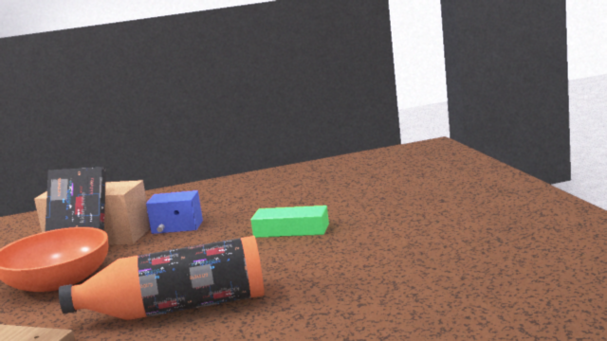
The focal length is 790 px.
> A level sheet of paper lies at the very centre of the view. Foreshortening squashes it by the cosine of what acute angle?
roughly 74 degrees
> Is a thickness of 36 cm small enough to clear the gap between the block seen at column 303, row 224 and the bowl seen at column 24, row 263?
no
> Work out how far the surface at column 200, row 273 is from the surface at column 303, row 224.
roughly 24 cm
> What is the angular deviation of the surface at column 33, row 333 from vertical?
roughly 89 degrees
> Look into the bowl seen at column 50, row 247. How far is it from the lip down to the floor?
roughly 4 cm
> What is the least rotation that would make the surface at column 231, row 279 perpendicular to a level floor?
roughly 4 degrees
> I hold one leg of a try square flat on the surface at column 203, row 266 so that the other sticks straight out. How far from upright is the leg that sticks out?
roughly 52 degrees
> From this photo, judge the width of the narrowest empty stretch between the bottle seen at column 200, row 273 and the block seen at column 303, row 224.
roughly 14 cm
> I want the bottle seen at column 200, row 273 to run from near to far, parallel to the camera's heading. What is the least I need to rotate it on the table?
roughly 82 degrees
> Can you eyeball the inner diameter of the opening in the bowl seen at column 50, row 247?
roughly 13 cm
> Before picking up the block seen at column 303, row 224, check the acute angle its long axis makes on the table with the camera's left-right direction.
roughly 11 degrees
